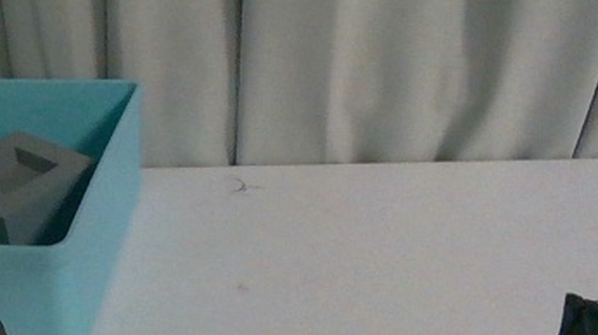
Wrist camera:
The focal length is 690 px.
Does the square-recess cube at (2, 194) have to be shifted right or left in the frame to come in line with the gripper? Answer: Right
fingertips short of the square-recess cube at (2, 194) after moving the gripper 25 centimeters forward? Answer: Yes
